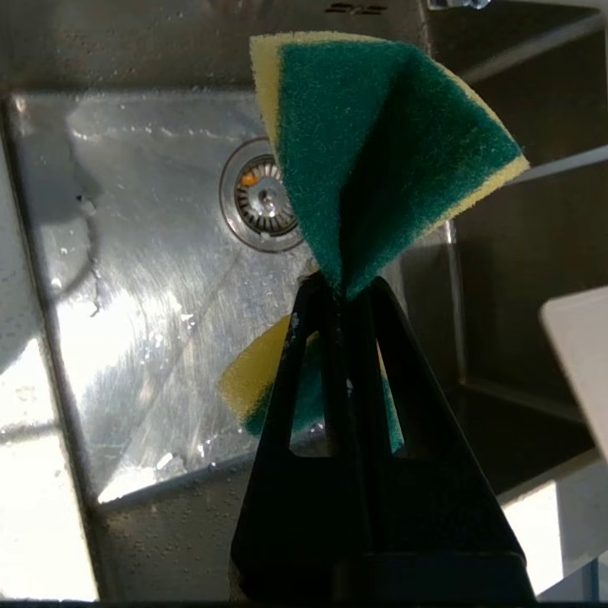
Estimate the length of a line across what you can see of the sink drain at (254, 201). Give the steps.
Physical size ≈ 10.2 cm
Edges: (238, 148), (270, 251)
Size in pixels = √((270 − 238)² + (251 − 148)²) = 108 px
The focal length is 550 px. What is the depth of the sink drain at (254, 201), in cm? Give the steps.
Depth = focal length × physical size / size in pixels = 550 × 10.2 / 108 = 51.9 cm
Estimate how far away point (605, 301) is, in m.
0.45
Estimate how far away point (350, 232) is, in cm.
11.4
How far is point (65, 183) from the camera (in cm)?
45.2
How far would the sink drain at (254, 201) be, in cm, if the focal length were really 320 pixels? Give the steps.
Depth = focal length × physical size / size in pixels = 320 × 10.2 / 108 = 30.2 cm
